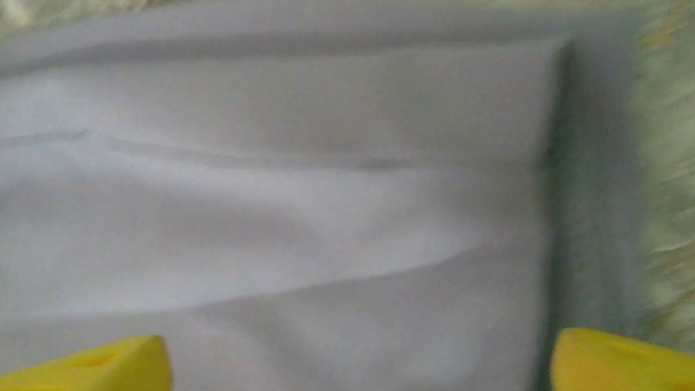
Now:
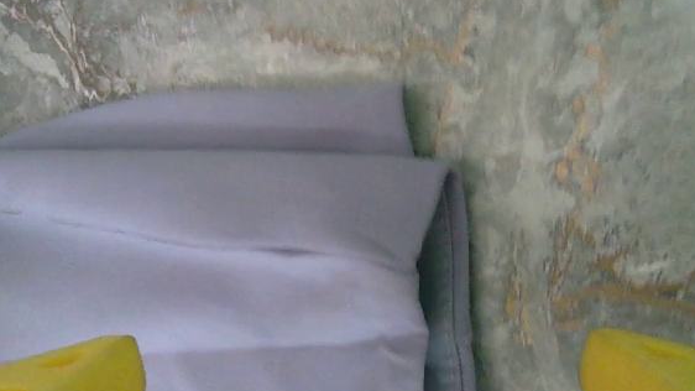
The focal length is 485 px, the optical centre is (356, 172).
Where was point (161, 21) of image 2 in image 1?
out of view
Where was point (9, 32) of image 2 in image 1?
out of view
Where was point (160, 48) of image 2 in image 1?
[252, 0]
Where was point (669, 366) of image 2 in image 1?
on the gripper
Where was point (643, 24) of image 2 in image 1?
out of view
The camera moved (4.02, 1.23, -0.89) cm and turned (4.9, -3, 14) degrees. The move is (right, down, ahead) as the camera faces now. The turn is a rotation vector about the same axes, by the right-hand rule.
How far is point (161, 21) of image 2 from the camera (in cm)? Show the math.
In image 1: out of view, so can't triangulate
Estimated depth ≈ 20.6 cm
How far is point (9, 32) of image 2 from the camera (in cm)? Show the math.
In image 1: out of view, so can't triangulate
Estimated depth ≈ 27.6 cm
